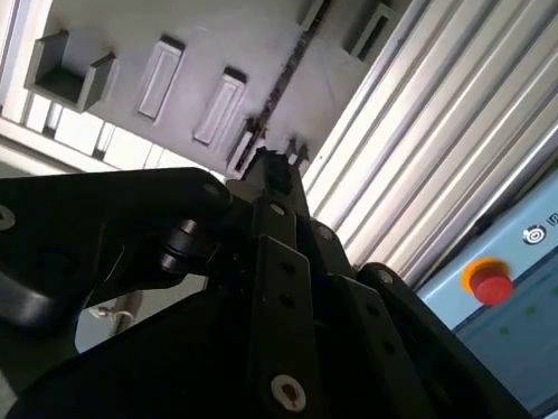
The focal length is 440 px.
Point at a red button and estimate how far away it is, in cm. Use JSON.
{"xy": [491, 286], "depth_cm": 33.7}
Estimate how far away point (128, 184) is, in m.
0.097
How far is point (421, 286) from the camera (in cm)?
38.2
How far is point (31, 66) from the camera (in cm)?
26.9
